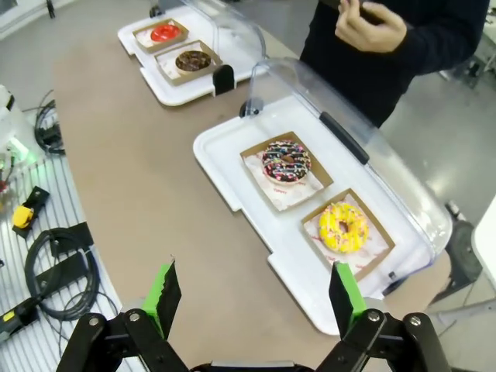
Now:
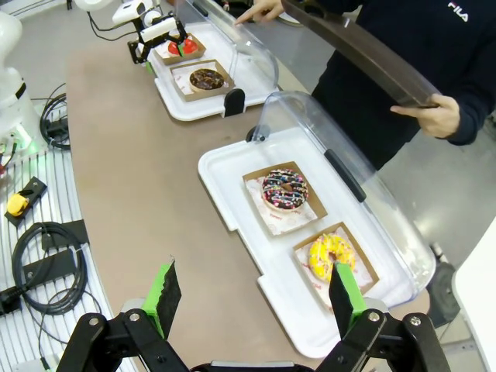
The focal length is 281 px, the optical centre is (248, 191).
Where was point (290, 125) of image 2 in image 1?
[283, 94]
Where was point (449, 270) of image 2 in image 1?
[468, 227]
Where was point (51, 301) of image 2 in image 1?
[67, 307]
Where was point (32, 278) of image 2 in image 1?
[45, 287]
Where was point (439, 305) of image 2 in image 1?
[461, 265]
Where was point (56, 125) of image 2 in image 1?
[50, 132]
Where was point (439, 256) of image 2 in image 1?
[456, 214]
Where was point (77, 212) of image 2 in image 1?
[81, 214]
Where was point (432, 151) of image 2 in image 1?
[437, 108]
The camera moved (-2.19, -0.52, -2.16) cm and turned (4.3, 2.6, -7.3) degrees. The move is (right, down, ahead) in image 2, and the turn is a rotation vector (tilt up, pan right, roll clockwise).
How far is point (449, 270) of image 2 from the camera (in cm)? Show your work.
In image 1: (468, 227)
Lens distortion: too large to triangulate
Depth by eye: about 115.2 cm
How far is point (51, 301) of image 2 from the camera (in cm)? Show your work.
In image 1: (67, 307)
Lens distortion: too large to triangulate
Depth by eye: about 50.2 cm
